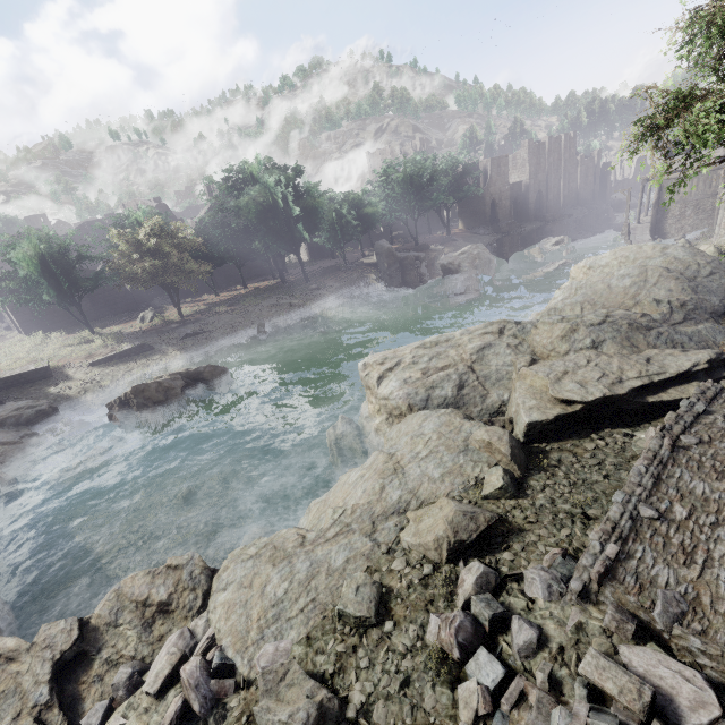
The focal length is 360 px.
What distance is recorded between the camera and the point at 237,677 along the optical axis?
5.73 metres

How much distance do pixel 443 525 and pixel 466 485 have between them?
1.77 meters

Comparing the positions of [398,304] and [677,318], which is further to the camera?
[398,304]

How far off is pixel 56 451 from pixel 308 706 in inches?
742

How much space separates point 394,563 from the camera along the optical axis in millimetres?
6551

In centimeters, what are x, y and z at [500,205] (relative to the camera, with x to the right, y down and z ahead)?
(2264, -2581, 5962)

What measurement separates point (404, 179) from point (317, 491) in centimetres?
4202

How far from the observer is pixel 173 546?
10766 mm

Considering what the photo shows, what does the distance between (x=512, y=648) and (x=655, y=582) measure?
2.15 metres

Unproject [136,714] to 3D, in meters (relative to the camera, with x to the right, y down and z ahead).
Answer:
(-3.46, 5.38, 5.55)

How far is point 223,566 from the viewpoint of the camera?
7.61 metres

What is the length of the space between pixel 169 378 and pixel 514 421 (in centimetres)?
1679

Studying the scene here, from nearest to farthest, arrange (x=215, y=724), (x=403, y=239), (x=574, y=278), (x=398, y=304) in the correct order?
(x=215, y=724)
(x=574, y=278)
(x=398, y=304)
(x=403, y=239)

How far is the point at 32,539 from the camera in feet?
40.9

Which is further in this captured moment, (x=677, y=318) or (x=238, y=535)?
(x=677, y=318)

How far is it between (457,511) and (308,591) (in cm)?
307

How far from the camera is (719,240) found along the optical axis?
25094 mm

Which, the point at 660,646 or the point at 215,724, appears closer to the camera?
the point at 660,646

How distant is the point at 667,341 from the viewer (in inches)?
462

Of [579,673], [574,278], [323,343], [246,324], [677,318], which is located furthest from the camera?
[246,324]

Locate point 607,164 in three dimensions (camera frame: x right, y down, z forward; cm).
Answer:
(4842, -3902, 7156)

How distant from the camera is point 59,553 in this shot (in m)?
11.3

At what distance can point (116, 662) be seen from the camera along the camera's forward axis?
670 centimetres
